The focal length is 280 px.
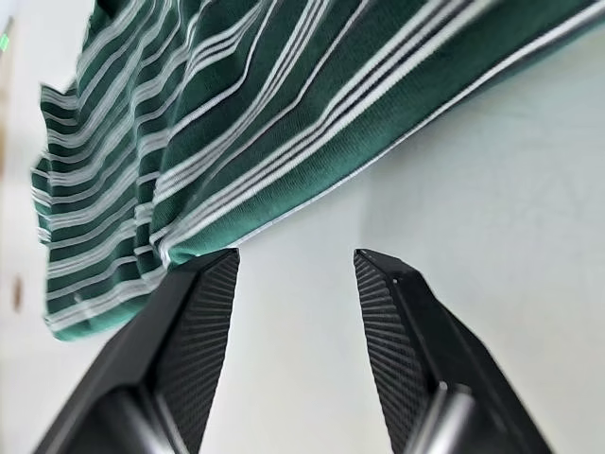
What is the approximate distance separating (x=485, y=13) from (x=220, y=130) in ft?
0.38

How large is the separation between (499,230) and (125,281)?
0.21 meters

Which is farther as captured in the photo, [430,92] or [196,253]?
[196,253]

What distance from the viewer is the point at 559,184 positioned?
0.08 m

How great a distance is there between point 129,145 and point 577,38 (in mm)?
255

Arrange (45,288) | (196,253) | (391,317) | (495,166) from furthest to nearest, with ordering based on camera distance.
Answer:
(45,288) > (196,253) > (495,166) > (391,317)

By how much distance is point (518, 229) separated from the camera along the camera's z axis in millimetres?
89

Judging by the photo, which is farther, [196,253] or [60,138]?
[60,138]

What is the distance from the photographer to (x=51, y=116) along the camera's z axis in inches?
10.75

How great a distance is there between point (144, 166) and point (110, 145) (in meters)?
0.08

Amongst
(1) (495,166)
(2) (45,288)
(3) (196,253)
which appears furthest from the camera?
(2) (45,288)

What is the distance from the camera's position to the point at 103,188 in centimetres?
23.6

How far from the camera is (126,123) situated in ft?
0.75

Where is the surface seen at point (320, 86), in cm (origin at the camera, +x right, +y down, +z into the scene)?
(0.6, -5.8, 10.6)

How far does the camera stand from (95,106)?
0.844ft

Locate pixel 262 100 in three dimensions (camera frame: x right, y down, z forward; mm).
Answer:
(-19, -65, 131)

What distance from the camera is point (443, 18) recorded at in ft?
0.26

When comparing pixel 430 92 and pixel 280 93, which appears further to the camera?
pixel 280 93

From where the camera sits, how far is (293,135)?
114 millimetres

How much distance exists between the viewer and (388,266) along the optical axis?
7.8 cm

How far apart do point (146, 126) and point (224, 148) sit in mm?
93

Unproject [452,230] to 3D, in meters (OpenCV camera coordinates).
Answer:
(0.051, -0.004, 0.099)
